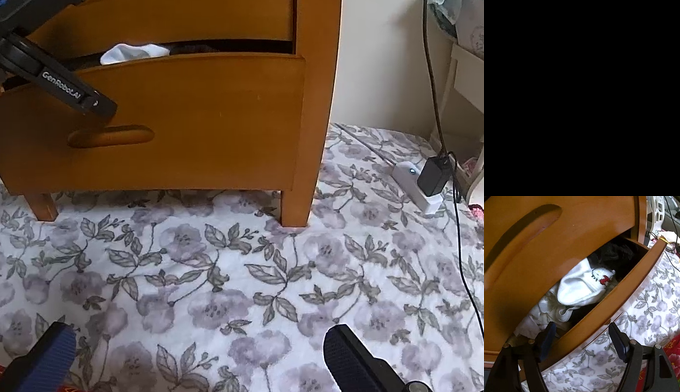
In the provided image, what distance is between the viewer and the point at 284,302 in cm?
35.5

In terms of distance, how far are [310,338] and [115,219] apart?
0.34 meters

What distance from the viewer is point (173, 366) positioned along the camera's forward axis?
287 mm

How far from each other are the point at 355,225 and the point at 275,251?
145mm

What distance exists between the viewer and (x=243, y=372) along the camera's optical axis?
11.28 inches

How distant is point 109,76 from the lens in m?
0.27

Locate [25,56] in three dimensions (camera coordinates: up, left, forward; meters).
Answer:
(0.094, 0.128, 0.137)

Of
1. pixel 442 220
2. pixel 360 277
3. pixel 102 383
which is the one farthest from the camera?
pixel 442 220

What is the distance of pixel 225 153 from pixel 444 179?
39.3cm

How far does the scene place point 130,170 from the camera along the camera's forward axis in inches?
14.25

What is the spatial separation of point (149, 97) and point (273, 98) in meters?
0.13

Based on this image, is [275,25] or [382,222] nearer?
[275,25]

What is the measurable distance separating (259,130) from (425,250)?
333mm

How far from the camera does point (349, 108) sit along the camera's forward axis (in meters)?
0.69

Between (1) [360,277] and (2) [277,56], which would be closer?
(2) [277,56]

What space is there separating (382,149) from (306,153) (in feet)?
1.20

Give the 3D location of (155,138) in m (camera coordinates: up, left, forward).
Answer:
(0.068, 0.097, 0.330)

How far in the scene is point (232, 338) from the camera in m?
0.32

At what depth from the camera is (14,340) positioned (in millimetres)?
281

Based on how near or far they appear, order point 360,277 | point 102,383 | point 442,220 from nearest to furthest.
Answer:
1. point 102,383
2. point 360,277
3. point 442,220

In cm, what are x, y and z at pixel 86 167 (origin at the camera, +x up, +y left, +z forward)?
(4.2, 20.1, 35.6)
